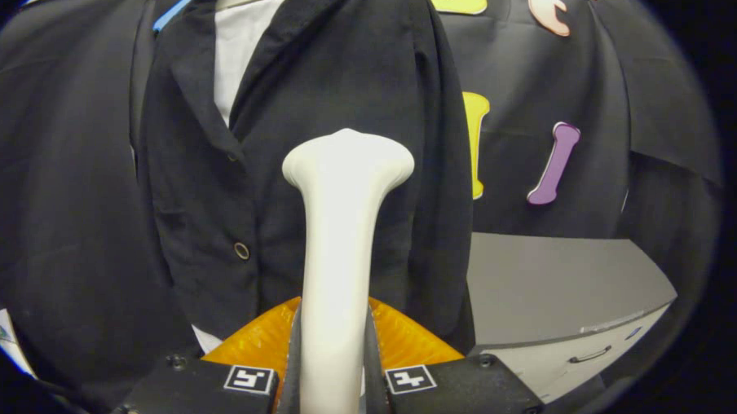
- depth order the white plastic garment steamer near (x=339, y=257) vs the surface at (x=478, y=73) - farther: the surface at (x=478, y=73)
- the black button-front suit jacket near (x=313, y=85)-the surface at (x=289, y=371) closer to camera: the surface at (x=289, y=371)
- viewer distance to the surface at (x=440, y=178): 30 centimetres
